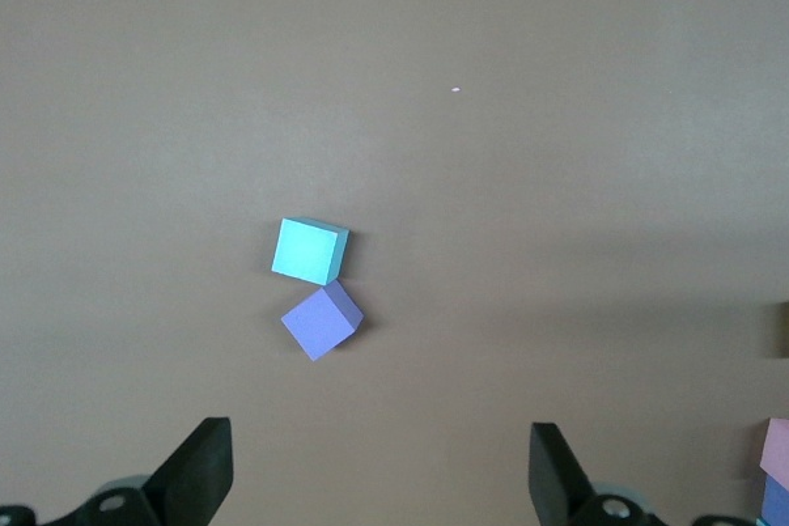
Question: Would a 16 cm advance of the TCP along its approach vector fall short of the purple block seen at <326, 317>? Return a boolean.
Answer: True

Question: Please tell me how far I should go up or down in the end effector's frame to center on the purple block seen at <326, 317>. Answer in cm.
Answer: You'd move 3.6 cm down.

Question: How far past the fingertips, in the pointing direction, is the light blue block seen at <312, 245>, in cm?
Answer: Close to 38.2 cm.

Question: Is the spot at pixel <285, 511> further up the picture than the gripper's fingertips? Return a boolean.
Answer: False.

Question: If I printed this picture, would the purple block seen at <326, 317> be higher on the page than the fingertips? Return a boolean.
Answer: True.

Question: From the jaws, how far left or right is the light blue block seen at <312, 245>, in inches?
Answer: Roughly 3.9 in to the left.

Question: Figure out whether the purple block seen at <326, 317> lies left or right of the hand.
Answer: Pretty sure it's left.

